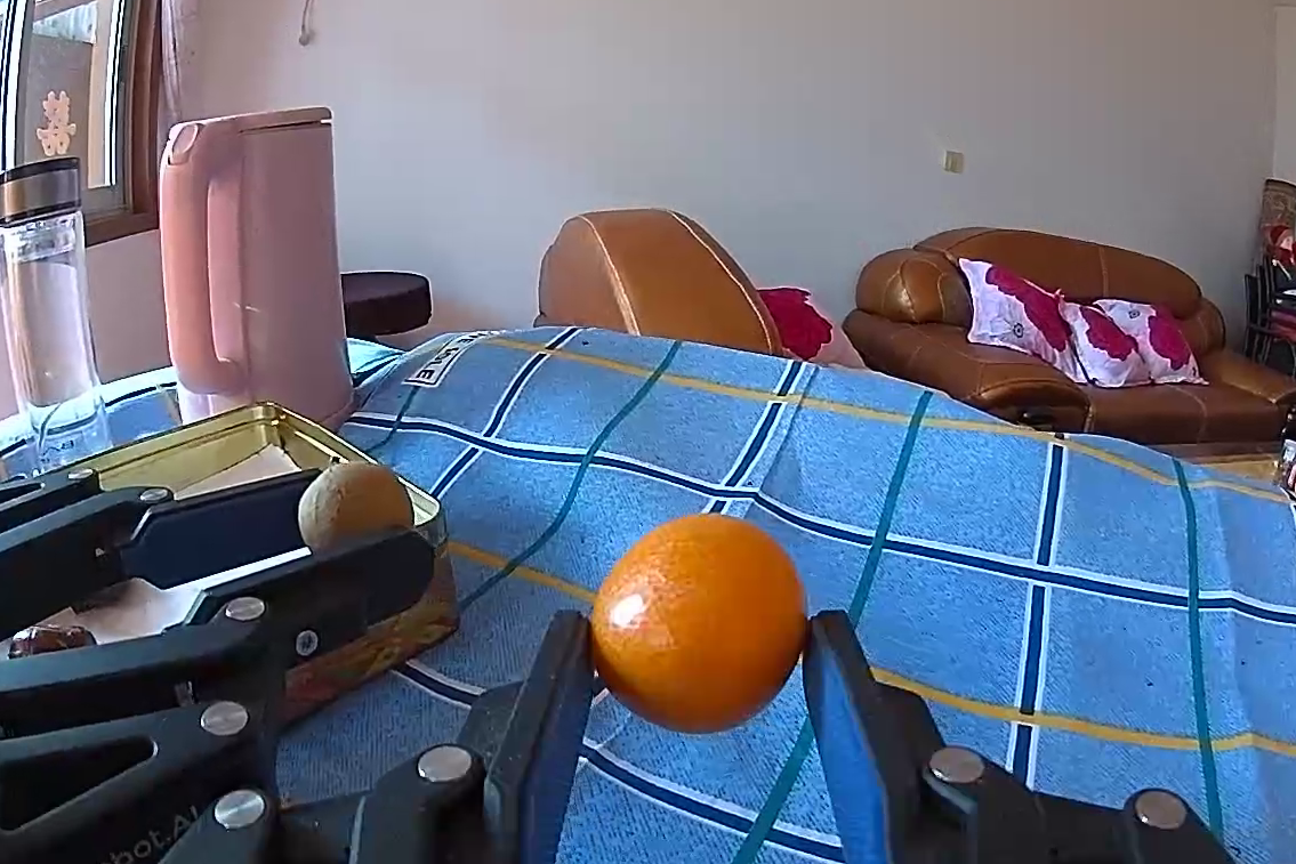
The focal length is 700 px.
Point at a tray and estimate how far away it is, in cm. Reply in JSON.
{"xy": [275, 426], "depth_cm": 34.9}
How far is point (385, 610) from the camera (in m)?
0.129
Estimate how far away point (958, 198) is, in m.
2.655
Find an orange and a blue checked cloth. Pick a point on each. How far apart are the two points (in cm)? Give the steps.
Orange: at (700, 620), depth ~ 10.6 cm
Blue checked cloth: at (1086, 578), depth ~ 27.7 cm
Offset across the image ~ 17.9 cm
Depth offset = 27.7 - 10.6 = 17.1 cm
Total distance = sqrt(offset across the image**2 + depth offset**2) = sqrt(17.9**2 + 17.1**2) = 24.8 cm
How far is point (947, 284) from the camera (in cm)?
235.3
